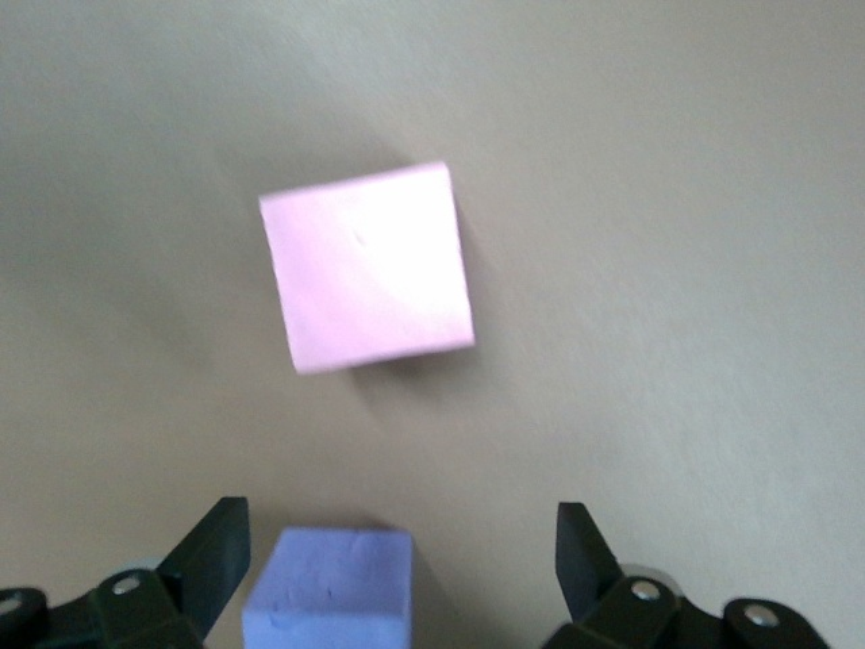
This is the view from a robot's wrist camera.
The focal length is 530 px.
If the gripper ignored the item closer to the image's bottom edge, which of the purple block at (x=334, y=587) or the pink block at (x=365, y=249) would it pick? The pink block
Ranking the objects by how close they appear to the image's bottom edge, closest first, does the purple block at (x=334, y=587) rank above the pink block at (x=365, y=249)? Yes
